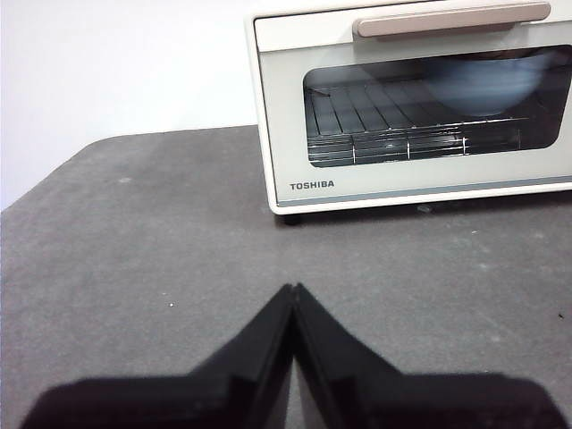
How much up or down, in gripper terms, separates the jaws' aim from the blue bowl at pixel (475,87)? Answer: Up 5.2 cm
The cream Toshiba toaster oven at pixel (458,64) closer than 14 cm to the fingertips? Answer: No
The handle: offset from the fingertips, in the hand frame? Answer: Right 15.0 cm, up 10.1 cm and forward 21.2 cm
Which way must you shift to be aligned with the blue bowl: left or right? Answer: Right
Approach-axis distance from fingertips to the blue bowl, please. Answer: About 25.0 cm
